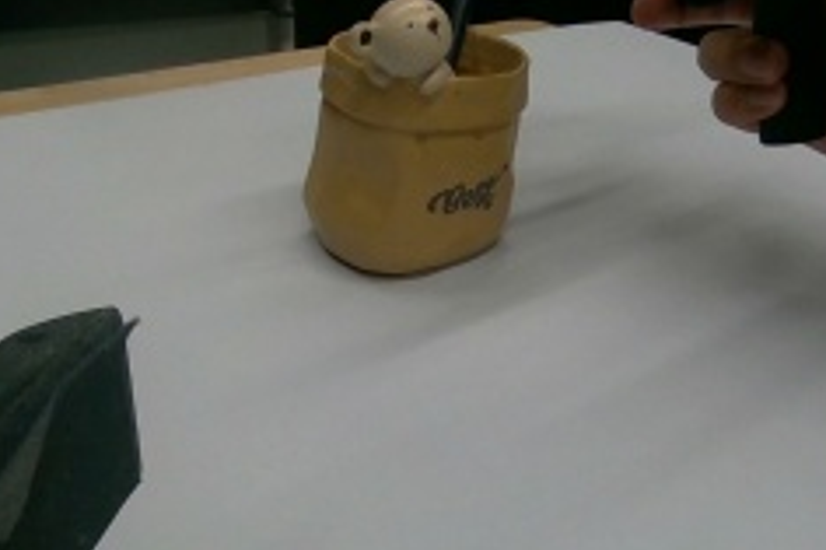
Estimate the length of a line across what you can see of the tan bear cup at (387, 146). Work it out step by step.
Actual span ≈ 7.5 cm
Edge pixels: (316, 136), (510, 165)
Span in pixels = √((510 − 316)² + (165 − 136)²) = 196 px
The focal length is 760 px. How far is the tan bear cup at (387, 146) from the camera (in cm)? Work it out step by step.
Distance from the camera = focal length × actual span ÷ span in pixels = 760 × 7.5 ÷ 196 = 29.1 cm
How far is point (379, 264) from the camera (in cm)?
28.9
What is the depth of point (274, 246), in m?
0.31
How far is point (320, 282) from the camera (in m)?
0.29
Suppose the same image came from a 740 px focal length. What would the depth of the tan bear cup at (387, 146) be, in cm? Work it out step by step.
Distance from the camera = focal length × actual span ÷ span in pixels = 740 × 7.5 ÷ 196 = 28.3 cm
